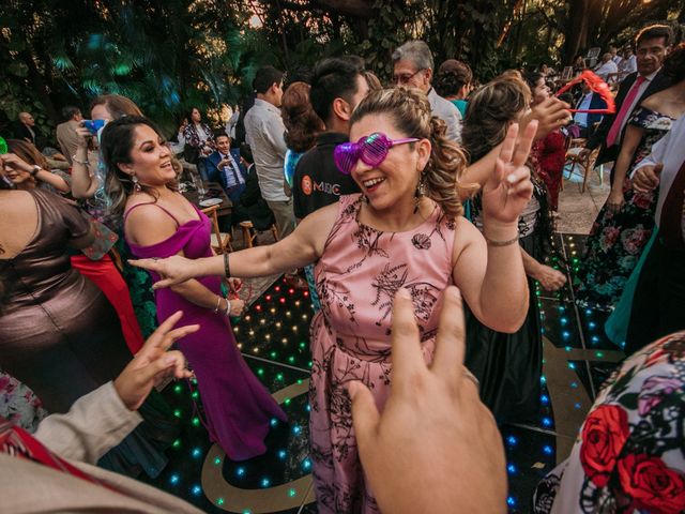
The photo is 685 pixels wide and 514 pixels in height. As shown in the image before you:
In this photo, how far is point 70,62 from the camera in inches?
370

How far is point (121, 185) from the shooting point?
2109 millimetres

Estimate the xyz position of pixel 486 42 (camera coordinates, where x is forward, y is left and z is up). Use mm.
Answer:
(9078, -3582, 5340)

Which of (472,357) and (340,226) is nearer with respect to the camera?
(340,226)

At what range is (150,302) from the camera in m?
3.32

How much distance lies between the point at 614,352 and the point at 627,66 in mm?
13030

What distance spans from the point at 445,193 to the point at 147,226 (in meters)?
1.49

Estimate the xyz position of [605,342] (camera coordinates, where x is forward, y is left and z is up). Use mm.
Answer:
(3156, -2273, -736)

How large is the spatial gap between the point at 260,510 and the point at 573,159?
22.8 feet

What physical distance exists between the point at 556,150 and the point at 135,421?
4159 mm

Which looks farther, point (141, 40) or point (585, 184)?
point (141, 40)

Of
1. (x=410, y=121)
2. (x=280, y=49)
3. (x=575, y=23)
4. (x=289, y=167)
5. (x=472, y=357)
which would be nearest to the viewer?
(x=410, y=121)

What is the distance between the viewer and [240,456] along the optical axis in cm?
247

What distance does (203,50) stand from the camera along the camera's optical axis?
36.0 feet

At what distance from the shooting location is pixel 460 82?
3994 mm

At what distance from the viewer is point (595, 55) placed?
29.0 feet

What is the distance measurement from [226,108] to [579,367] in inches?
527

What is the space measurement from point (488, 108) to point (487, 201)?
134 centimetres

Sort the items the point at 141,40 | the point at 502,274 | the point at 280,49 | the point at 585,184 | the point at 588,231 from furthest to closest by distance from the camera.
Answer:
the point at 280,49, the point at 141,40, the point at 585,184, the point at 588,231, the point at 502,274

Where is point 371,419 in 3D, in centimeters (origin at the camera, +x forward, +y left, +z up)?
(62, -5, -27)

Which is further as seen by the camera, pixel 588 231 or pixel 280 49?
pixel 280 49

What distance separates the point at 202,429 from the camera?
2.76m

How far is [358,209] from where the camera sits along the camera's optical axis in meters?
1.59
